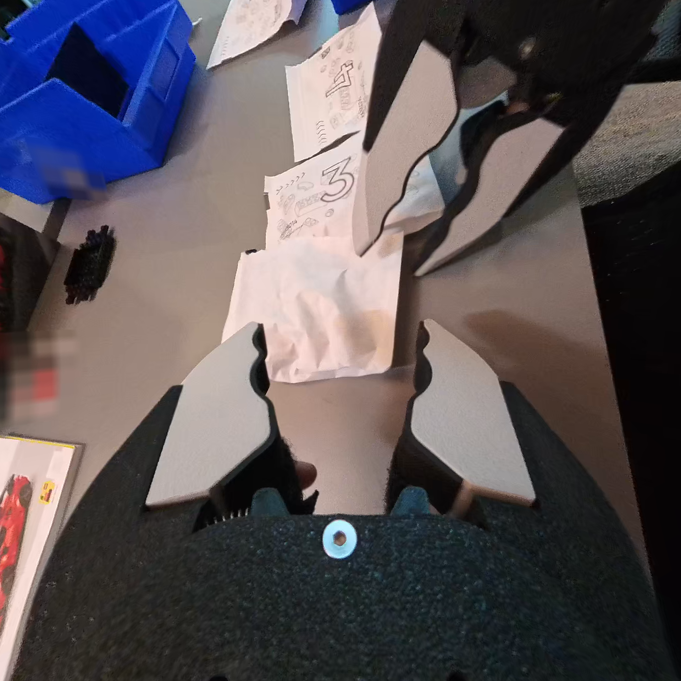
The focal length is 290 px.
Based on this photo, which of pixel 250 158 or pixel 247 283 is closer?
pixel 247 283

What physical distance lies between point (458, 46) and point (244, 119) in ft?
0.927

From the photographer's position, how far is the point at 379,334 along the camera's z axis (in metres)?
0.172

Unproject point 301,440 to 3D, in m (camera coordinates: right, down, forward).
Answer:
(-0.026, 0.065, 0.186)

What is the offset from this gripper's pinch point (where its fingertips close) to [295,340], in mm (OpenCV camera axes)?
(-29, 8, 40)

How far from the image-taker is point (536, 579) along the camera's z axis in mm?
45

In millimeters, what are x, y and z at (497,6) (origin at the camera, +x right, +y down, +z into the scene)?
(53, -113, 97)

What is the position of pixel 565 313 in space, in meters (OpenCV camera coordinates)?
(0.123, -0.015, 0.155)

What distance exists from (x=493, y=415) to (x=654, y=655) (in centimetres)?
4.4

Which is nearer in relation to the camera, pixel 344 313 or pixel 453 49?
pixel 453 49

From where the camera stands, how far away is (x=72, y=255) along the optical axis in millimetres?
359

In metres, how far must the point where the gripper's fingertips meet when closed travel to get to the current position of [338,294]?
0.044

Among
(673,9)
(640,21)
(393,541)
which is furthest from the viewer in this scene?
(673,9)

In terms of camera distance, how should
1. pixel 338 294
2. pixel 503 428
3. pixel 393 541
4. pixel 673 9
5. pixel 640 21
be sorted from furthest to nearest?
pixel 673 9
pixel 338 294
pixel 640 21
pixel 503 428
pixel 393 541

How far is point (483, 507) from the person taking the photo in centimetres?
5.8

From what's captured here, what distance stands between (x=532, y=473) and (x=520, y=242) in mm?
158

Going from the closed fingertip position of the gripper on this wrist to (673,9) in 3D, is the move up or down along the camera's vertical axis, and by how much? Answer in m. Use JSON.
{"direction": "up", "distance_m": 0.241}

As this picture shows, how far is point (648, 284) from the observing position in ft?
0.463

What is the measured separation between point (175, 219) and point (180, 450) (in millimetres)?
313

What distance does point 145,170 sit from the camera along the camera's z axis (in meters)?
0.349

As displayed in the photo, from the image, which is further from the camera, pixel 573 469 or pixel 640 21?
pixel 640 21

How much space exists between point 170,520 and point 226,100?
436 mm

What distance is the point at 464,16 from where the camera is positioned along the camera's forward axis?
3.98 inches

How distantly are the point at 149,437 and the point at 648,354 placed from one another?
20.4cm

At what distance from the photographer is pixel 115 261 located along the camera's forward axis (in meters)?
0.321

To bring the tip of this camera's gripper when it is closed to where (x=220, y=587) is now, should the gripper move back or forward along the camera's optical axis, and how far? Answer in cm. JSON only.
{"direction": "back", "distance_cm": 10.0}

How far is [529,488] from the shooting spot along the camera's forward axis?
2.38 inches
